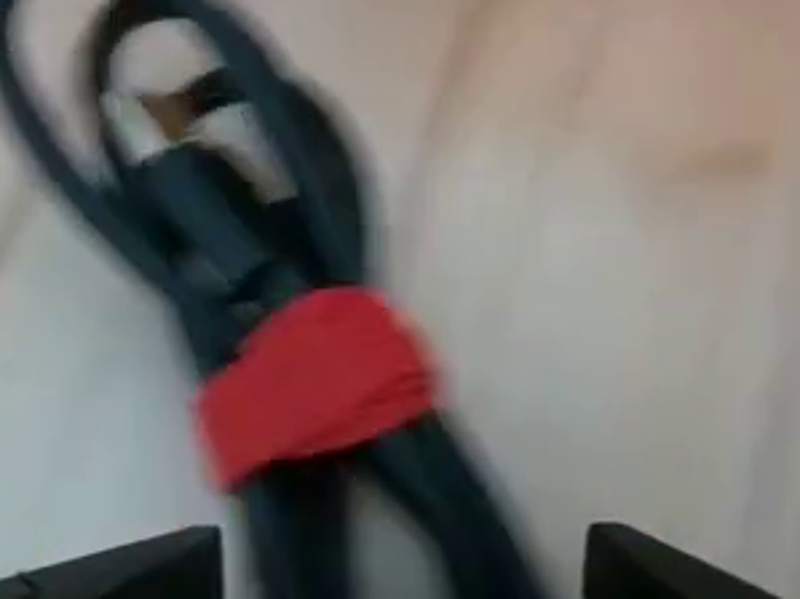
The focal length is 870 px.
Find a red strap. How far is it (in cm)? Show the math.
Pixel: (327, 381)
Edge pixels: (200, 415), (415, 340)
Size in the image = √((415 − 200)² + (415 − 340)²) = 228 px
Real size ≈ 2.6 cm
Distance = focal length × real size ÷ size in the image = 870 × 2.6 ÷ 228 = 9.9 cm
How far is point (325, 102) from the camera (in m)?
0.142
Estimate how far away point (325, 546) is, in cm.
10.4
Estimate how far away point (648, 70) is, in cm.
14.1
